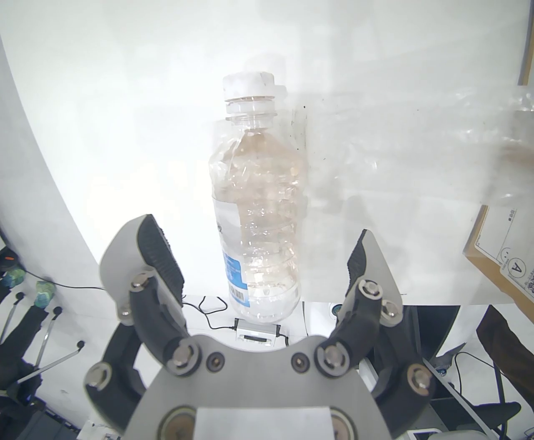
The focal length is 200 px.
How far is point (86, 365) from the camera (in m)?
1.73
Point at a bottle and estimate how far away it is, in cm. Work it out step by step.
Pixel: (256, 173)
Opposite edges: (213, 197), (300, 197)
Span in the image = 300 - 213 = 87 px
Real span ≈ 7.7 cm
Distance = focal length * real span / span in the image = 200 * 7.7 / 87 = 17.7 cm
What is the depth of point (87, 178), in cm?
19.0
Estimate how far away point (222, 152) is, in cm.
16.4
